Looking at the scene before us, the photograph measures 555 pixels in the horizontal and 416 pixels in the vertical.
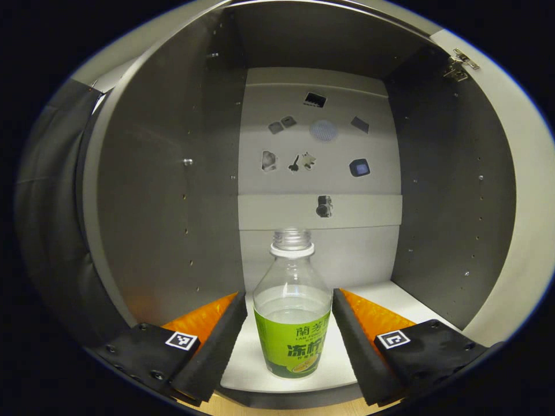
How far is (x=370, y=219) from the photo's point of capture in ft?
1.142

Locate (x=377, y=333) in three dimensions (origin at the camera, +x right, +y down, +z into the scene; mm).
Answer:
(55, 81, 70)

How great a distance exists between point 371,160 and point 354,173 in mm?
57

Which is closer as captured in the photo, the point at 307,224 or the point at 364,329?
the point at 364,329

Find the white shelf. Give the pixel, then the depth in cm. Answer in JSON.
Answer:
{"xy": [382, 291], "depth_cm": 32.2}

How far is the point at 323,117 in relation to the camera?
34.8 centimetres

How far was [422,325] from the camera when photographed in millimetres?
56

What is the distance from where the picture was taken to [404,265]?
0.319 metres

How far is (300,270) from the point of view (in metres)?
0.115

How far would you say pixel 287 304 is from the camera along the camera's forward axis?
0.107 m

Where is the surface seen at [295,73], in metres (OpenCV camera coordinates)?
(0.038, -0.382, 0.342)

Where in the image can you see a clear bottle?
[292,312]

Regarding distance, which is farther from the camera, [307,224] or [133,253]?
[307,224]

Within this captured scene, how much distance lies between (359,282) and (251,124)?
1.512 ft

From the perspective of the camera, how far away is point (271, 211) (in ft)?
1.138

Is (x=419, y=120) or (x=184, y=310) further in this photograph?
(x=419, y=120)

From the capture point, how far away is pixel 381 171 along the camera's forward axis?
350mm

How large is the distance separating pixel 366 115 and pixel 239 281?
1.639ft

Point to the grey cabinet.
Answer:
(167, 190)

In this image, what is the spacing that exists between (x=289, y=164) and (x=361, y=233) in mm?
218
